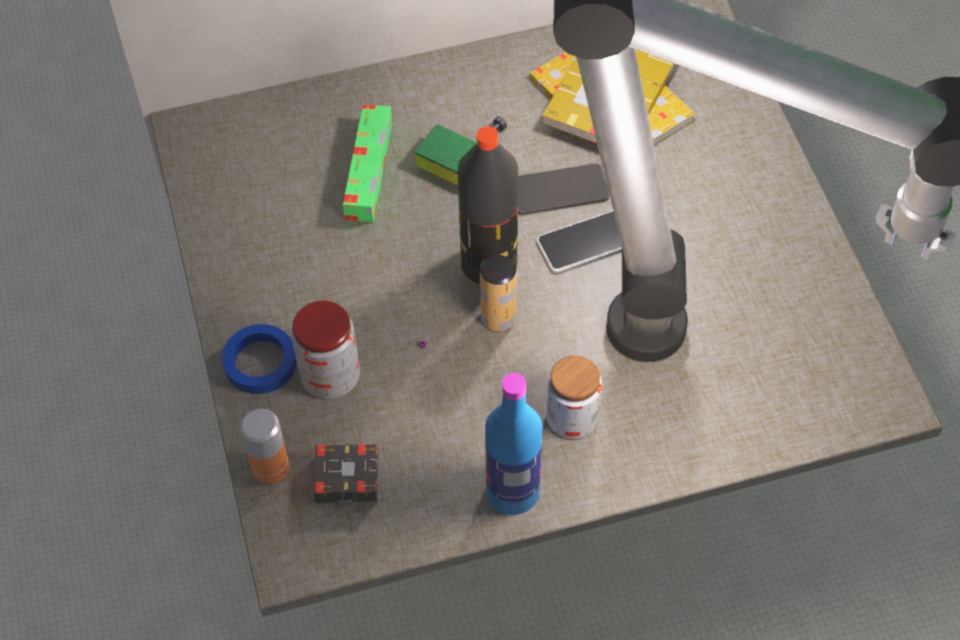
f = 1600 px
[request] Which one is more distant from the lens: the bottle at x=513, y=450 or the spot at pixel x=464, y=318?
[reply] Depth comparison of the bottle at x=513, y=450 and the spot at pixel x=464, y=318: the farther is the spot at pixel x=464, y=318.
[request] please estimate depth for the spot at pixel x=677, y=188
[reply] The camera sees the spot at pixel x=677, y=188 at a depth of 2.55 meters.
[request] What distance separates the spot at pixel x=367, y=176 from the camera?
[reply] The camera depth at the spot at pixel x=367, y=176 is 2.52 meters.
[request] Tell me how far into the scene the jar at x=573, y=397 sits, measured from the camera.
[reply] The camera's distance to the jar at x=573, y=397 comes out to 2.21 meters.
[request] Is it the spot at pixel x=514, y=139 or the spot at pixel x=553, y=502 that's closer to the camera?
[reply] Comparing how far the spot at pixel x=514, y=139 and the spot at pixel x=553, y=502 are from the camera, the nearer is the spot at pixel x=553, y=502.
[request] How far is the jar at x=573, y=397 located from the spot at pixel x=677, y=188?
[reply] As the crow flies, the jar at x=573, y=397 to the spot at pixel x=677, y=188 is 0.50 meters.
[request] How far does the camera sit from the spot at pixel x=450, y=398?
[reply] The camera's distance to the spot at pixel x=450, y=398 comes out to 2.35 meters.
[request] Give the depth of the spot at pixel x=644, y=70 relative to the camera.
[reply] Seen from the camera, the spot at pixel x=644, y=70 lies at a depth of 2.63 meters.
